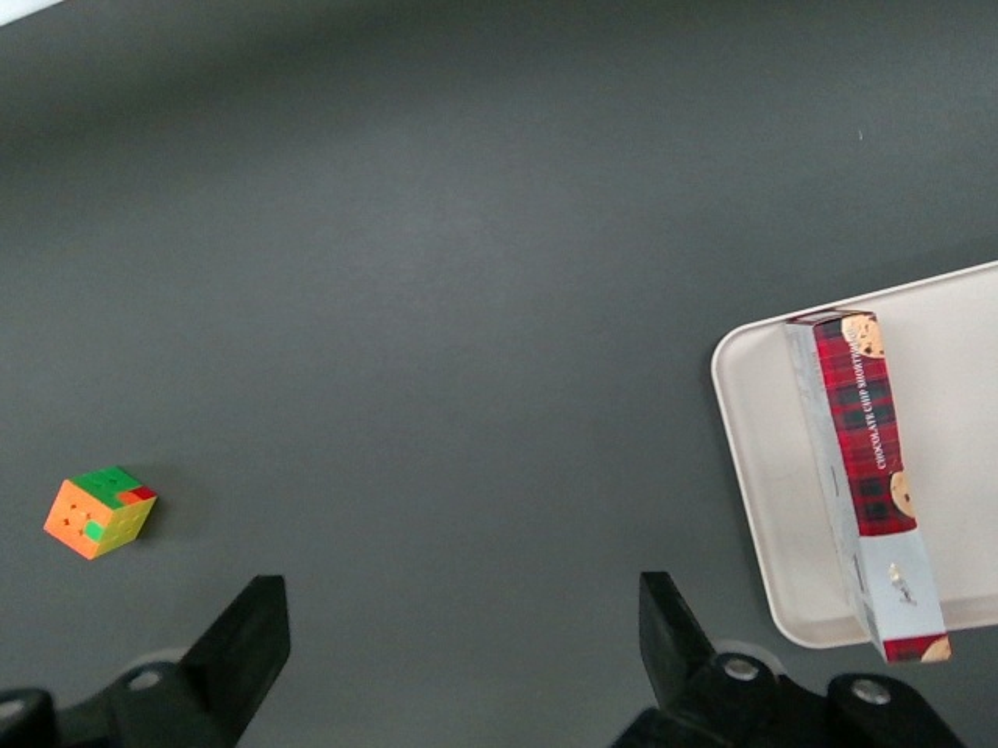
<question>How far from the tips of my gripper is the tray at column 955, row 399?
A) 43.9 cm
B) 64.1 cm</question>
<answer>A) 43.9 cm</answer>
